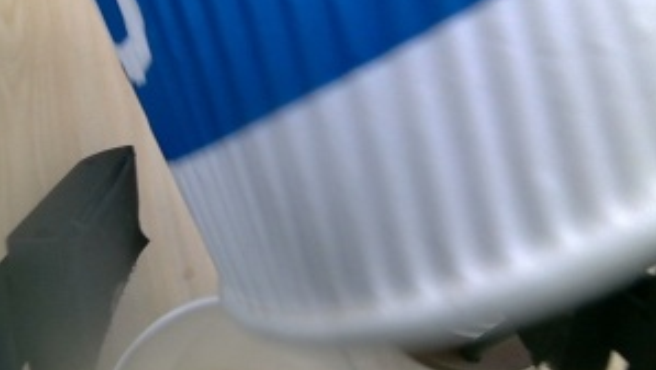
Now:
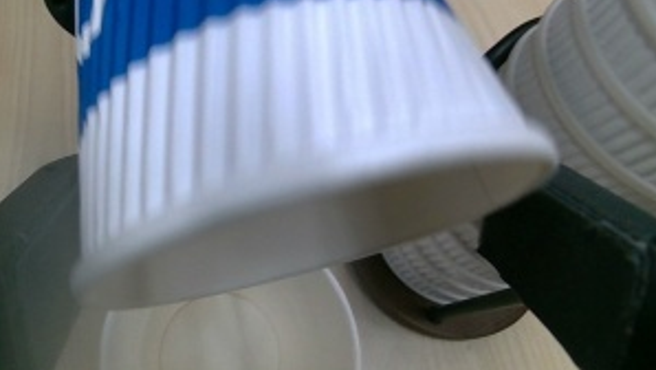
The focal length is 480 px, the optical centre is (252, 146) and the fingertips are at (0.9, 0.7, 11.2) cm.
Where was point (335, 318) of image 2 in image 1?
out of view
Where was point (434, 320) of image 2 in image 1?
[472, 358]
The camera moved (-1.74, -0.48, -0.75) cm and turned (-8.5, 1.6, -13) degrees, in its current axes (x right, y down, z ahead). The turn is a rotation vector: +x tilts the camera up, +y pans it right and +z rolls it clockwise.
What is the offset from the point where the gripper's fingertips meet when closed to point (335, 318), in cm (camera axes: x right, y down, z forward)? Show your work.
In image 1: out of view, so can't triangulate
Estimated depth ≈ 16.6 cm
Right of the camera = (x − centre x) × depth ÷ focal length = (335 − 252) × 16.6 ÷ 480 = 2.9 cm
Down from the camera = (y − centre y) × depth ÷ focal length = (318 − 146) × 16.6 ÷ 480 = 5.9 cm
Offset = (right, down, depth) − fingertips = (2.9, 5.9, 16.6) − (0.9, 0.7, 11.2) = (2.0, 5.2, 5.4) cm
If I closed now, would that point be between the fingertips? no
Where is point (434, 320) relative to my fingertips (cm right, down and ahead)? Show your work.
In image 1: (472, 358)
Lens distortion: small
Without the rotation = (472, 358) rotated by (8.5, -1.6, 13) degrees = (402, 315)
Parallax in x = 402 − 434 = -32 px
Pixels from centre = 402 − 252 = 150 px
Depth = (focal length × move right − pixels from centre × move ahead) ÷ parallax = (480 × (-1.74) − 150 × (-0.75)) ÷ (-32) = (-835.2 − (-112.5)) ÷ (-32) = -722.7 ÷ (-32) = 22.6 cm
Right of the camera = (x − centre x) × depth ÷ focal length = (434 − 252) × 22.6 ÷ 480 = 8.6 cm
Down from the camera = (y − centre y) × depth ÷ focal length = (320 − 146) × 22.6 ÷ 480 = 8.2 cm
Offset = (right, down, depth) − fingertips = (8.6, 8.2, 22.6) − (0.9, 0.7, 11.2) = (7.7, 7.5, 11.4) cm
If I closed now, would that point be between the fingertips? no
